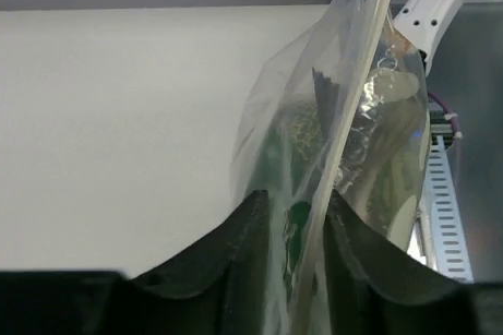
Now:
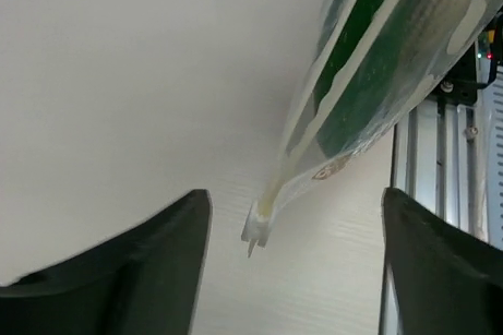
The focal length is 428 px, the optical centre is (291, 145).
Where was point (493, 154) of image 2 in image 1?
[436, 226]
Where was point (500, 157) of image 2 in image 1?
[443, 228]
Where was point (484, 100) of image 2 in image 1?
[424, 181]
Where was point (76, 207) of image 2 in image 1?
out of view
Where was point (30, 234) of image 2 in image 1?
out of view
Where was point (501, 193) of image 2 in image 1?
[448, 260]
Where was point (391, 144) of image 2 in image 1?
hidden
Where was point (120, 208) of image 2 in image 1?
out of view
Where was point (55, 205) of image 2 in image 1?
out of view
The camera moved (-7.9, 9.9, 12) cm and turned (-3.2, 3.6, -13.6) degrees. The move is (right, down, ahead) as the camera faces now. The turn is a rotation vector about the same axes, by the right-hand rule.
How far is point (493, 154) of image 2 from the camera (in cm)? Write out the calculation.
Same point in image 1: (436, 226)
Lens distortion: small
With the camera's turn undone = (436, 226) rotated by (3.2, -3.6, 13.6) degrees = (386, 228)
Disparity in x = 386 − 493 = -107 px
Pixels from centre = 386 − 291 = 95 px
Depth = (focal length × move right − pixels from centre × move ahead) ÷ disparity = (428 × (-7.9) − 95 × 12) ÷ (-107) = (-3381.2 − 1140) ÷ (-107) = -4521.2 ÷ (-107) = 42.3 cm
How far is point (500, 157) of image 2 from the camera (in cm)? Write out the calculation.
Same point in image 1: (443, 228)
Lens distortion: small
With the camera's turn undone = (443, 228) rotated by (3.2, -3.6, 13.6) degrees = (392, 232)
Disparity in x = 392 − 500 = -108 px
Pixels from centre = 392 − 291 = 101 px
Depth = (focal length × move right − pixels from centre × move ahead) ÷ disparity = (428 × (-7.9) − 101 × 12) ÷ (-108) = (-3381.2 − 1212) ÷ (-108) = -4593.2 ÷ (-108) = 42.5 cm
